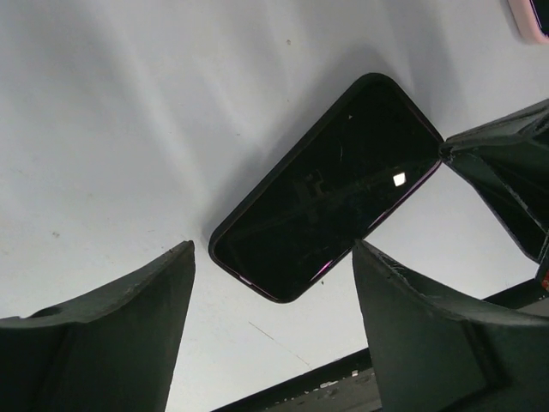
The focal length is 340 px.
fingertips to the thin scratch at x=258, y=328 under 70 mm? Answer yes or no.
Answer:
no
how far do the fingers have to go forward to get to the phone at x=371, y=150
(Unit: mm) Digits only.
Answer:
68
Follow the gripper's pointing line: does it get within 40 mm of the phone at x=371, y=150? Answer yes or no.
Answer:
no
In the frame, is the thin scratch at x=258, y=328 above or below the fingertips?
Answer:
below
